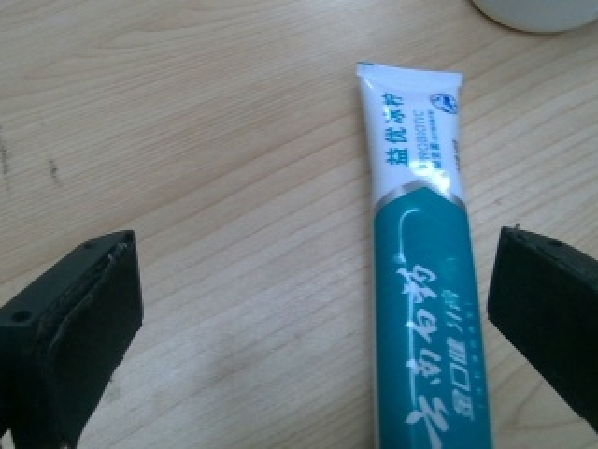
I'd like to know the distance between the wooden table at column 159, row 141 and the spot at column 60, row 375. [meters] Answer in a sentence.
The wooden table at column 159, row 141 and the spot at column 60, row 375 sit about 0.139 m from each other.
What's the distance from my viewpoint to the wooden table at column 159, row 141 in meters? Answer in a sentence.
The wooden table at column 159, row 141 lies at roughly 0.182 m from the camera.
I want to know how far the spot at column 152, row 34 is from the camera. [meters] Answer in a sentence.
The camera is separated from the spot at column 152, row 34 by 0.209 m.
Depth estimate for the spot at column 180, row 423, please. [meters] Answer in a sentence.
Relative to the camera, the spot at column 180, row 423 sits at a depth of 0.135 m.
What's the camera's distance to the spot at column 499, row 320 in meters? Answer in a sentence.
The distance between the lens and the spot at column 499, row 320 is 0.095 m.
